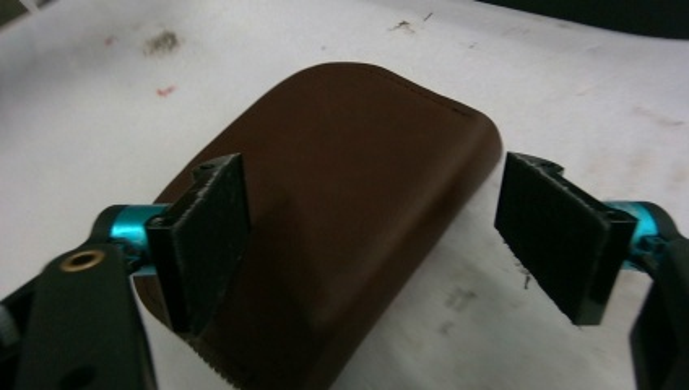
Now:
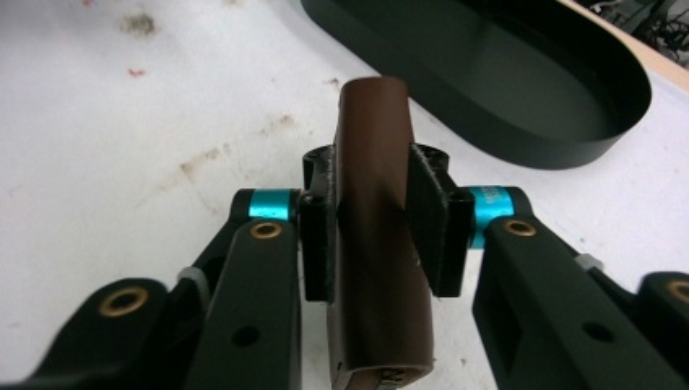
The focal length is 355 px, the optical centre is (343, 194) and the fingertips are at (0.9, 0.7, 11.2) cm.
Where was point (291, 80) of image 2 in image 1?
[347, 40]
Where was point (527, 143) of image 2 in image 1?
out of view
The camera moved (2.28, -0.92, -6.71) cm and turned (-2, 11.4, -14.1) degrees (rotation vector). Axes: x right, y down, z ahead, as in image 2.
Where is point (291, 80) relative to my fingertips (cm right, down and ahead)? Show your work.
Same point in image 1: (347, 40)
Lens distortion: small
Corrected for the turn = (347, 40) rotated by (2, -11.4, 14.1) degrees = (316, 21)
Parallax in y = 21 - 80 = -59 px
Pixels from centre = 21 - 194 = -173 px
Depth = (focal length · move down - pixels from centre · move ahead) / parallax = (355 · (-0.92) - (-173) · (-6.71)) / (-59) = (-326.6 - 1160.83) / (-59) = -1487.43 / (-59) = 25.2 cm
Right of the camera = (x - centre x) · depth / focal length = (291 - 343) · 25.2 / 355 = -3.7 cm
Down from the camera = (y - centre y) · depth / focal length = (80 - 194) · 25.2 / 355 = -8.1 cm
Offset = (right, down, depth) - fingertips = (-3.7, -8.1, 25.2) - (0.9, 0.7, 11.2) = (-4.6, -8.8, 14.0) cm
Would closing now pinch that exact spot? no
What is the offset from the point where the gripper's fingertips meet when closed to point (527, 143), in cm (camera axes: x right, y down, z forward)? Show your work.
Same point in image 1: out of view, so can't triangulate
Estimated depth ≈ 21.4 cm
Right of the camera = (x - centre x) · depth / focal length = (527 - 343) · 21.4 / 355 = 11.1 cm
Down from the camera = (y - centre y) · depth / focal length = (143 - 194) · 21.4 / 355 = -3.1 cm
Offset = (right, down, depth) - fingertips = (11.1, -3.1, 21.4) - (0.9, 0.7, 11.2) = (10.2, -3.8, 10.2) cm
Would closing now pinch that exact spot? no
